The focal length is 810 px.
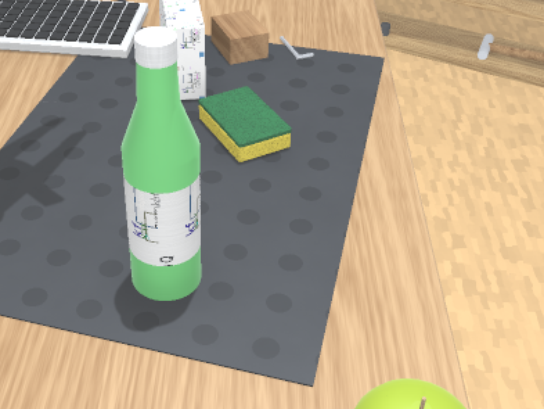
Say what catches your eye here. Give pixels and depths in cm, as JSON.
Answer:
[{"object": "bottle", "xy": [161, 175], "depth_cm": 59.4}, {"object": "sponge", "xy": [244, 124], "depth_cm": 84.0}, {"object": "box", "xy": [186, 25], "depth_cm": 86.4}]

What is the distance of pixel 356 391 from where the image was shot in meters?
0.622

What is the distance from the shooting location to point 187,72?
0.895 metres

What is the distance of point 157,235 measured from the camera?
2.069ft

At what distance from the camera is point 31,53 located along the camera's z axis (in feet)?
3.248

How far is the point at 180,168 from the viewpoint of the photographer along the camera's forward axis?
1.956 ft

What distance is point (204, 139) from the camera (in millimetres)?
859

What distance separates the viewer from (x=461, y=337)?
60.77 inches

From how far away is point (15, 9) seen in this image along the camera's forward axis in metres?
1.042
